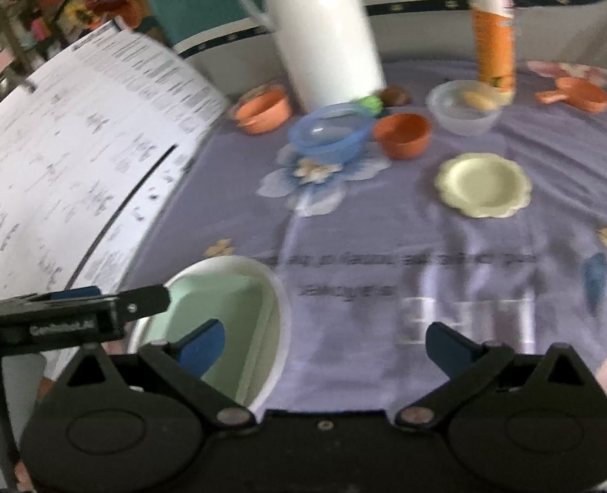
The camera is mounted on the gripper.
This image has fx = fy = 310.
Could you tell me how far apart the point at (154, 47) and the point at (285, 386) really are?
79.6 centimeters

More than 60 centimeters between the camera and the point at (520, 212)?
no

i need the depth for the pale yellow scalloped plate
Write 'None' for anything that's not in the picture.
27.9 centimeters

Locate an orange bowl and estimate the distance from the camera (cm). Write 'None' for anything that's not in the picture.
(403, 133), 34.9 centimeters

